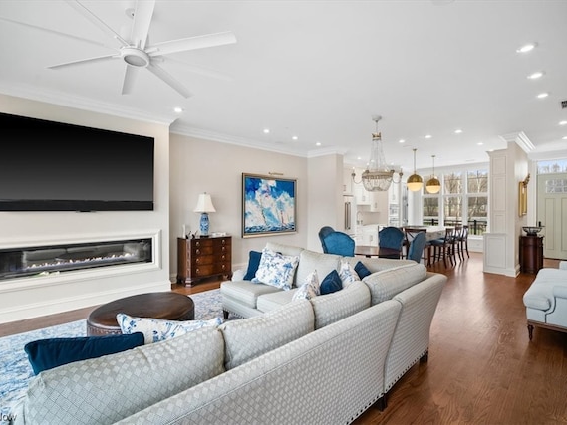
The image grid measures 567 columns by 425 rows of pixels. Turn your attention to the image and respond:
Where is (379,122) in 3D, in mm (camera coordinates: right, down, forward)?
(1619, -1519, 5025)

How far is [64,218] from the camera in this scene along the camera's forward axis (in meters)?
3.93

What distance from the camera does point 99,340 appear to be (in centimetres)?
117

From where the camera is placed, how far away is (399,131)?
560 centimetres

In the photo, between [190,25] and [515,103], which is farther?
[515,103]

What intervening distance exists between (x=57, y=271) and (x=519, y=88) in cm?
626

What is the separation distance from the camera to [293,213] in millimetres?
7352

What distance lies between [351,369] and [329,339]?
35cm

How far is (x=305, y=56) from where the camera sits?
2867 millimetres

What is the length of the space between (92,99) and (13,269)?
2376 mm

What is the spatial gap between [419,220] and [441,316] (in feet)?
25.1

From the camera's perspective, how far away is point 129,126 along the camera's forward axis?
4465 mm

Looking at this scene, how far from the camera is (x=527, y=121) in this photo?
4.94 metres

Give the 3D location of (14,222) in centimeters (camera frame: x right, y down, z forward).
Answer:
(-327, 12, 360)

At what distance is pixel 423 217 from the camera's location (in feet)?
35.3

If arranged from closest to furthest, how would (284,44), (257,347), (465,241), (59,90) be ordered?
(257,347) < (284,44) < (59,90) < (465,241)

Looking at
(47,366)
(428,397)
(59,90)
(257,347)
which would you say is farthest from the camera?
(59,90)

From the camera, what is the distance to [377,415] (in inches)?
78.5

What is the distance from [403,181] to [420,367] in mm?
9227

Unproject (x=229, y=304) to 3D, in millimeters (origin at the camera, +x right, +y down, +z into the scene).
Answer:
(-622, 1059, 3435)

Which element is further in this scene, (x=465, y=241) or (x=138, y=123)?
(x=465, y=241)

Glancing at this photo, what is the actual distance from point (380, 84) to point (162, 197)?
3591 mm

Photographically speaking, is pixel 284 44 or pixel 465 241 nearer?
pixel 284 44
